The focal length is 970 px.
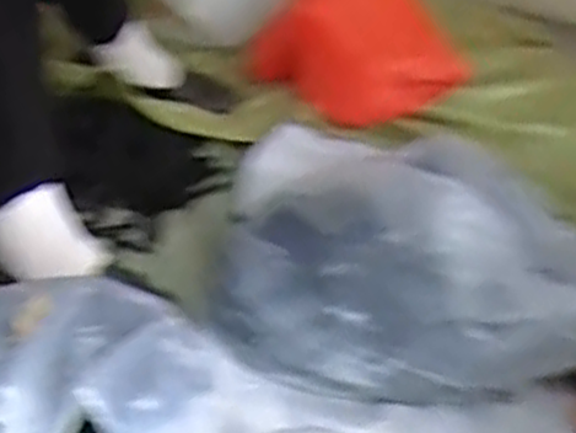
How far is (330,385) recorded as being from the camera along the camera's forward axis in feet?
3.321

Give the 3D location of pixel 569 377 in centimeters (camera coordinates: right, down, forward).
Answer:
(29.2, 17.0, 107.6)

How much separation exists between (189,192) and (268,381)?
34.4 cm

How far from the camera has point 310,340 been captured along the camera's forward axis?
0.998 m

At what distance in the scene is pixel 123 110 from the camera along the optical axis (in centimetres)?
125.7

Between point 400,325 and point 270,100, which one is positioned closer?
point 400,325

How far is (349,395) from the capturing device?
1009 mm

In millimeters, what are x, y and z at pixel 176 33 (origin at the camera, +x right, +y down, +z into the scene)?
(-163, -265, 1425)

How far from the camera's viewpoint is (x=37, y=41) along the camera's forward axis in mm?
1234

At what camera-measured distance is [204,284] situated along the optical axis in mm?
1054

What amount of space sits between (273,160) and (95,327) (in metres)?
0.515

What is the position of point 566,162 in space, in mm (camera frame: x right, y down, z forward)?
(362, -68, 1374)

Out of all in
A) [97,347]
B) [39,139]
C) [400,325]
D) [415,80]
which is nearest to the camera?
[97,347]

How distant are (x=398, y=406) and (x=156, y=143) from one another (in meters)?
0.479

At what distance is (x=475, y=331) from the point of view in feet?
3.267

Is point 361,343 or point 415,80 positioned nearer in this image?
point 361,343

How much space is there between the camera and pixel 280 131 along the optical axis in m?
1.287

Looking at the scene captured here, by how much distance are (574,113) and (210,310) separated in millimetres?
722

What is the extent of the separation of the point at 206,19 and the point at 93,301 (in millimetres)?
757

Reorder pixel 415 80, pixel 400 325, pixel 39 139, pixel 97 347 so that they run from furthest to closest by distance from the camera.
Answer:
pixel 415 80
pixel 39 139
pixel 400 325
pixel 97 347

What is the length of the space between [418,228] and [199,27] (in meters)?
0.653

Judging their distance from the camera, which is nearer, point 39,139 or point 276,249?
point 276,249

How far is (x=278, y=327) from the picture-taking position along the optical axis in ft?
3.293
